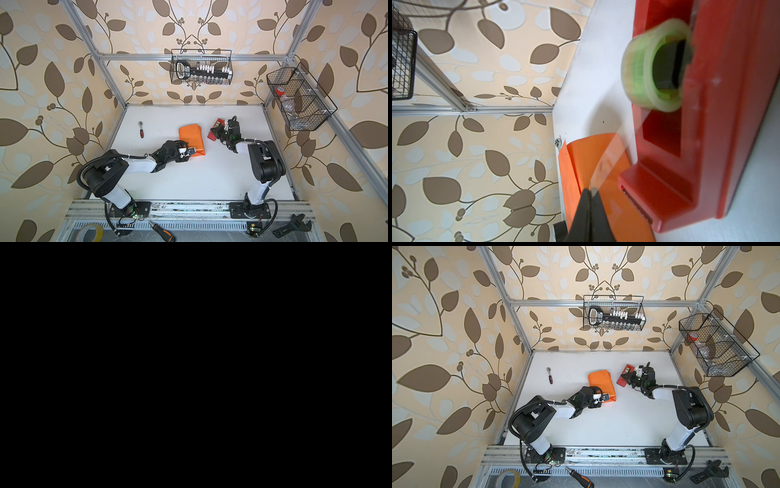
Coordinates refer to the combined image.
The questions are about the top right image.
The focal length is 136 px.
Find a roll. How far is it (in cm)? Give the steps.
Position in the image: (640, 68)
Edge pixels: (623, 54), (685, 68)
Apparent span = sqrt((685 - 623)^2 + (68 - 54)^2) = 64 px
Actual span: about 3.3 cm
Distance from the camera = focal length * actual span / apparent span = 136 * 3.3 / 64 = 7.0 cm
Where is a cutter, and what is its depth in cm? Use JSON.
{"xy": [636, 206], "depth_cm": 9.6}
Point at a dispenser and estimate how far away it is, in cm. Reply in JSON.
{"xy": [727, 125], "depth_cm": 7.0}
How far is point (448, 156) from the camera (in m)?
0.62
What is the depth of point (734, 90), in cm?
6.3
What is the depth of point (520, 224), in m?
0.65
